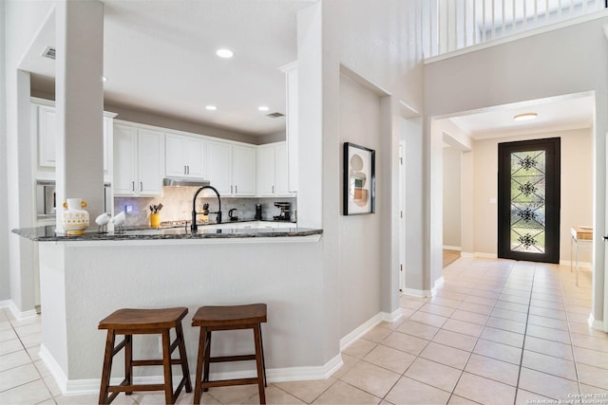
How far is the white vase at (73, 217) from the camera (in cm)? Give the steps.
Edges: (75, 198), (75, 235)
Actual size ≈ 23.8 cm
Size in pixels = 235 - 198 = 37 px
Focal length ≈ 300 px
Depth = focal length · actual size / size in pixels = 300 · 23.8 / 37 = 193.0 cm
